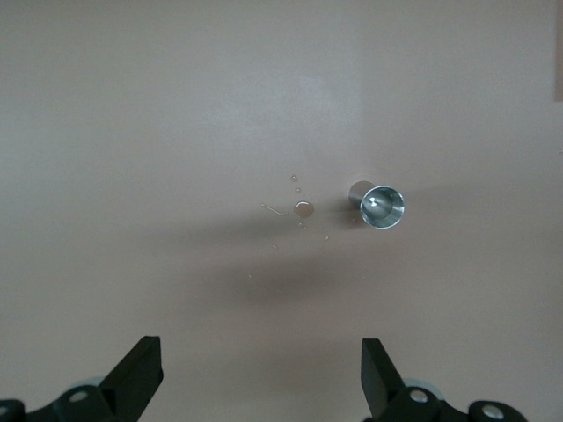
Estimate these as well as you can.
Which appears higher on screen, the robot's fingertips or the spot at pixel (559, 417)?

the robot's fingertips

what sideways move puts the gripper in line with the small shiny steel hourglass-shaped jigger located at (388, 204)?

0.13 m right

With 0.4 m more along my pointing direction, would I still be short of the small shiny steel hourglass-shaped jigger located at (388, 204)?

no

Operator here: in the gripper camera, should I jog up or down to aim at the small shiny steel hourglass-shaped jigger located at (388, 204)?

up

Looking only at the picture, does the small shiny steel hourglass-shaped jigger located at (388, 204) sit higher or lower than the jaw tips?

higher

